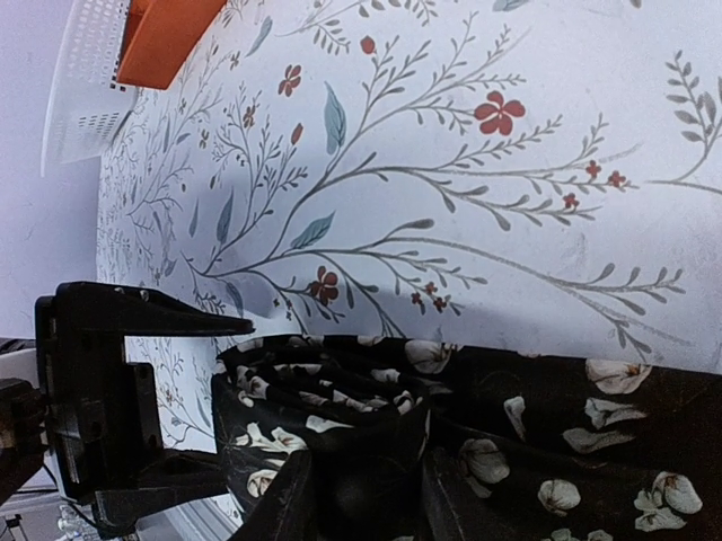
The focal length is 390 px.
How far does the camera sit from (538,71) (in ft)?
0.288

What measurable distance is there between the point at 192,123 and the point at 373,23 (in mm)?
168

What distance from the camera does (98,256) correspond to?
535mm

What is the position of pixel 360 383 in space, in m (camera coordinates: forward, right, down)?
(0.104, -0.001, 0.032)

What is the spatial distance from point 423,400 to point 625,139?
3.25 inches

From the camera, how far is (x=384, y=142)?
12.5cm

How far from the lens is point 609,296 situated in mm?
79

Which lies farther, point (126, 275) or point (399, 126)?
point (126, 275)

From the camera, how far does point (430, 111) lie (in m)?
0.112

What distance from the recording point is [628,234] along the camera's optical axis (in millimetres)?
76

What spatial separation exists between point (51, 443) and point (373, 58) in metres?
0.216

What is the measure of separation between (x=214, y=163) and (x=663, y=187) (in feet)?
0.711

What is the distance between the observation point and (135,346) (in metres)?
0.366

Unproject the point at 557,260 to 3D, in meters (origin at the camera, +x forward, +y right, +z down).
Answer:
(0.089, 0.049, -0.002)

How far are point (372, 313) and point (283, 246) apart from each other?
57mm

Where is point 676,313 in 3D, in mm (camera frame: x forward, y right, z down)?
(68, 72, 11)

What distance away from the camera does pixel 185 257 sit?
0.245 m

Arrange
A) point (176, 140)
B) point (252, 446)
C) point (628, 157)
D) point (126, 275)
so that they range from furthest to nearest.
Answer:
point (126, 275) → point (176, 140) → point (252, 446) → point (628, 157)

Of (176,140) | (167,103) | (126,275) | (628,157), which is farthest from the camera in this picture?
(126,275)

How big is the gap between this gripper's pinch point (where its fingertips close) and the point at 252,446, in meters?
0.032

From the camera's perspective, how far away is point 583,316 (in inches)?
3.30

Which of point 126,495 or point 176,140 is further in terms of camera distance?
point 176,140

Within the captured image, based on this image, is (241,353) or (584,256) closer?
(584,256)

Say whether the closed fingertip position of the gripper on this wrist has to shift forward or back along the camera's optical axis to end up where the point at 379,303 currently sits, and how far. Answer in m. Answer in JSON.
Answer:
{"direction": "forward", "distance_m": 0.035}

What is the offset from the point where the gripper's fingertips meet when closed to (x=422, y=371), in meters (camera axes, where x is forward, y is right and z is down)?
(0.018, 0.016, -0.021)

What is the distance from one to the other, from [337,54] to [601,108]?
104 millimetres

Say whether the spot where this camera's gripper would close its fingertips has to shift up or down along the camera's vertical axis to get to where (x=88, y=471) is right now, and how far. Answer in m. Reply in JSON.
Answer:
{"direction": "down", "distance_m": 0.045}
